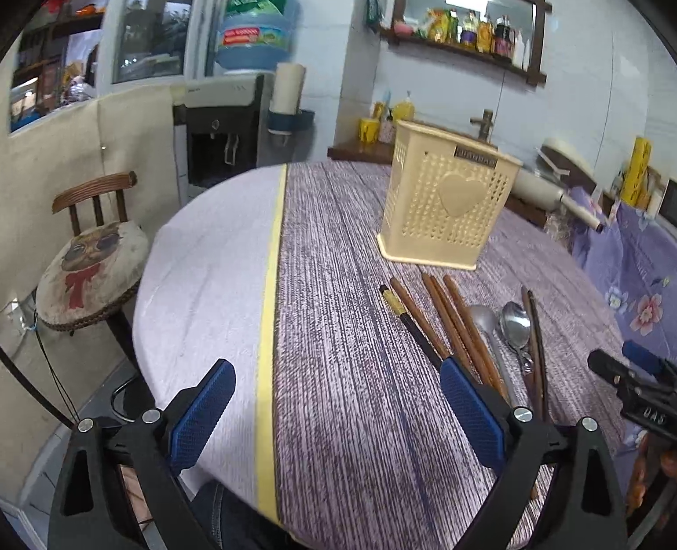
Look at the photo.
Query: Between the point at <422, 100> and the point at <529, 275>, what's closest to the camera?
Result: The point at <529, 275>.
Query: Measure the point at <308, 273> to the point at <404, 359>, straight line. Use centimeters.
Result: 13.0 centimeters.
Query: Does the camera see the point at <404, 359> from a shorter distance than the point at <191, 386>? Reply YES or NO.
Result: NO.
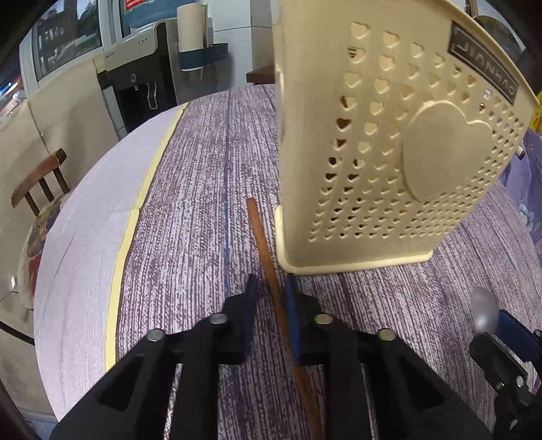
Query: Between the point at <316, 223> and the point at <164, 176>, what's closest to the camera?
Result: The point at <316, 223>.
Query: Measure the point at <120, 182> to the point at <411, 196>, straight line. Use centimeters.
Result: 27.6 centimeters.
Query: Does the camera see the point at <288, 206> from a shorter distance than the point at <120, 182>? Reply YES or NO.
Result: YES.
